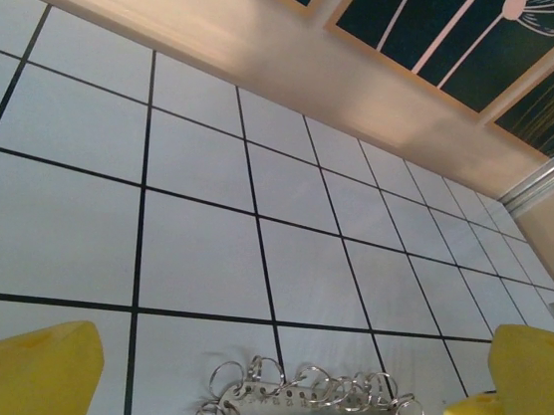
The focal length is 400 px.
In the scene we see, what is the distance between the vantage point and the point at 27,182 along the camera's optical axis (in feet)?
0.827

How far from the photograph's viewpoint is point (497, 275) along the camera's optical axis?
0.549m

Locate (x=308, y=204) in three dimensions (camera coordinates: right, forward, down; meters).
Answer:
(0.032, 0.404, -0.003)

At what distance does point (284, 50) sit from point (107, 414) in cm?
41.7

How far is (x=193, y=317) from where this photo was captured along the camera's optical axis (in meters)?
0.257

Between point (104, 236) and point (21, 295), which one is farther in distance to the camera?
point (104, 236)

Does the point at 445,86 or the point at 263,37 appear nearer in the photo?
the point at 263,37

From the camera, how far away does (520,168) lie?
757 mm

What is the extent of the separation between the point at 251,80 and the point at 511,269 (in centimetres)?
48.0

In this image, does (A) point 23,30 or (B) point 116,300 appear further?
(A) point 23,30

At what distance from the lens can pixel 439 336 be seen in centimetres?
38.8

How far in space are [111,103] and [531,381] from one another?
34.6cm

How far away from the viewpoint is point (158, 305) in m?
0.250

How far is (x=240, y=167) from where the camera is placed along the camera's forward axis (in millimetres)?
381

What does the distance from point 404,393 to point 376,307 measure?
7.6 cm

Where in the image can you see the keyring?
(303, 401)

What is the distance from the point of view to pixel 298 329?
0.297 meters

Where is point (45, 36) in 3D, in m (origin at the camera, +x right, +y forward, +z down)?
(-0.202, 0.344, -0.149)
